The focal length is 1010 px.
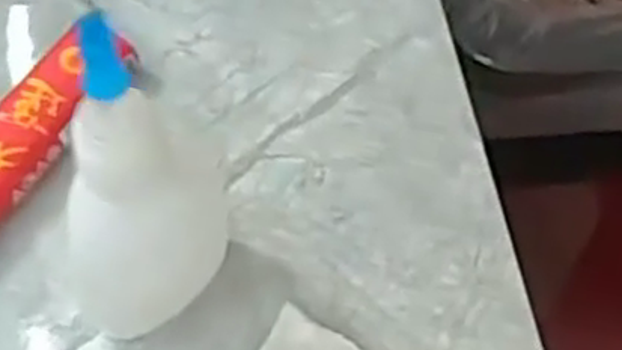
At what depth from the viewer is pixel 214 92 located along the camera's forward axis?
0.792 ft

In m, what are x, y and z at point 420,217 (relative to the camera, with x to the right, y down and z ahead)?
(0.024, 0.010, 0.227)

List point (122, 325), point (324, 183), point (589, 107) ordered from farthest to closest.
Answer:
point (589, 107) → point (324, 183) → point (122, 325)

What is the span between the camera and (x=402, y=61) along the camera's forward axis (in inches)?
9.77

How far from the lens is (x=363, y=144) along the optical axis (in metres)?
0.236

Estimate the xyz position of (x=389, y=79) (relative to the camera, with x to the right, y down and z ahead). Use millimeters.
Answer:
(18, -23, 246)

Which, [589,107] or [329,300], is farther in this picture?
[589,107]

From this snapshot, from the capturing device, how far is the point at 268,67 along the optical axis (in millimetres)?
245

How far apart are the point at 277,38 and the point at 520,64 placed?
18.6cm

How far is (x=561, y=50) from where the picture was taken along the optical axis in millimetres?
413

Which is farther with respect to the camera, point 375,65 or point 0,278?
point 375,65

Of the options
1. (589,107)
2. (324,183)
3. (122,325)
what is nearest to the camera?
(122,325)

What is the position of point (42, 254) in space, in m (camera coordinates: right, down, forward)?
(-0.059, 0.017, 0.217)

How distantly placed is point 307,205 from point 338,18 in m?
0.053

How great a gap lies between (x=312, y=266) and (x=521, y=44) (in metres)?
0.221

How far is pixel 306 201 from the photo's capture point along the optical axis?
0.227 meters

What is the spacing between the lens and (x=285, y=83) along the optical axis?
24.3cm

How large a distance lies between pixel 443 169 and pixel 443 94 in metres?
0.021

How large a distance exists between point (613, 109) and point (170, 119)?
27.1 cm

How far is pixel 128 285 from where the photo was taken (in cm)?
21.4

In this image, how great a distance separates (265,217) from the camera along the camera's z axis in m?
0.224
